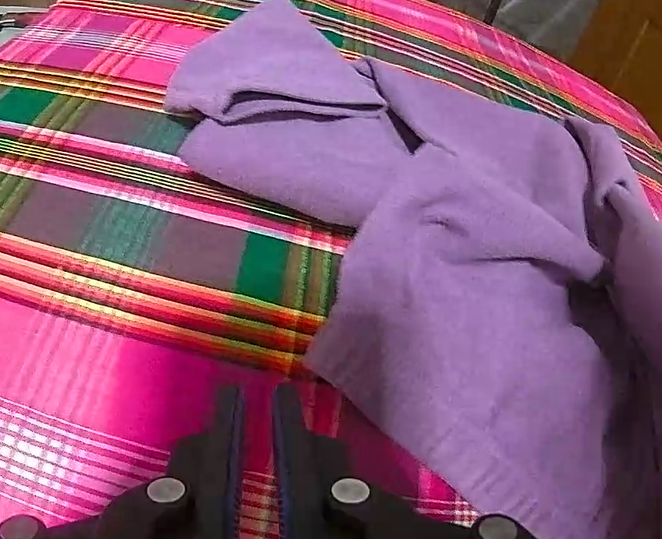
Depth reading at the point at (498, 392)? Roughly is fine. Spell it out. eighteen centimetres
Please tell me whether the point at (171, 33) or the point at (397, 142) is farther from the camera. the point at (171, 33)
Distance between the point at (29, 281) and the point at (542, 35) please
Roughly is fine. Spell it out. one hundred seventy-eight centimetres
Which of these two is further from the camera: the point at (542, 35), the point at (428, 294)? the point at (542, 35)
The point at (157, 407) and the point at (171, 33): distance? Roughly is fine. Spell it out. twenty-eight centimetres
